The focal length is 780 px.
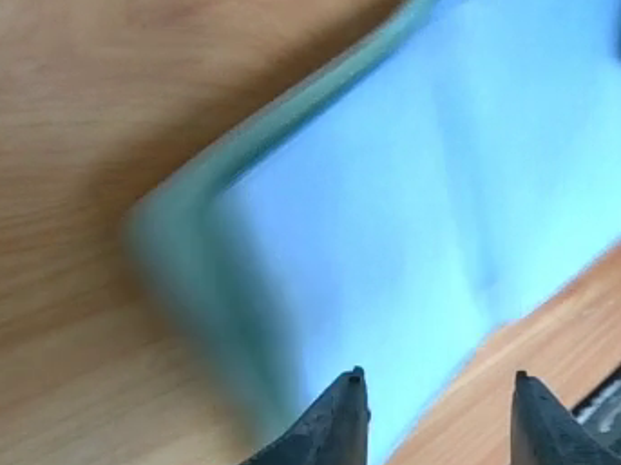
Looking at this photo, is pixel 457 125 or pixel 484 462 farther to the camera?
pixel 484 462

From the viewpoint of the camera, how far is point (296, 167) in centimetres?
14.5

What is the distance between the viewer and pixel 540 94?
0.615 feet

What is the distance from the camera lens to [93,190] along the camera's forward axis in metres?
0.128

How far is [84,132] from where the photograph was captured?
0.407 ft

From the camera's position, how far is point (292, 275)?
5.98 inches

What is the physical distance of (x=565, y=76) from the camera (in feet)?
0.628

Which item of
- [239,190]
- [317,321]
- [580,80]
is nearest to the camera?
[239,190]

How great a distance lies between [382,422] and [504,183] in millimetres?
65

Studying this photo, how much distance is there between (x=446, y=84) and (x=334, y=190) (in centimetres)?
3.6

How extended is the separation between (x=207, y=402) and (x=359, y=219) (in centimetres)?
4.7

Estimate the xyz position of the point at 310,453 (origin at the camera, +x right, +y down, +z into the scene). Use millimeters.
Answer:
(0, 28, 100)

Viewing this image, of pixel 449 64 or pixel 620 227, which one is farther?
pixel 620 227

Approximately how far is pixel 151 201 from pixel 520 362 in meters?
0.151

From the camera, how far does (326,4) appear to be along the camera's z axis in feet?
0.484

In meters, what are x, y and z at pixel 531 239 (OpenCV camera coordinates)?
(0.059, 0.002, 0.205)

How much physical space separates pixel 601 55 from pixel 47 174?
14.1 cm

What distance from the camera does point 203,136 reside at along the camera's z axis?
0.138 meters

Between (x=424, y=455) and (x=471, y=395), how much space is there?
2.3 centimetres

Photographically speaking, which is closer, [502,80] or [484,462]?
[502,80]

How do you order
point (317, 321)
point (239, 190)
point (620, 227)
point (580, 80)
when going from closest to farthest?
1. point (239, 190)
2. point (317, 321)
3. point (580, 80)
4. point (620, 227)

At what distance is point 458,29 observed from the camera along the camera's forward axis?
164 mm

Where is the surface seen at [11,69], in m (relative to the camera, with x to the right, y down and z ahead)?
(-0.039, -0.021, 0.115)
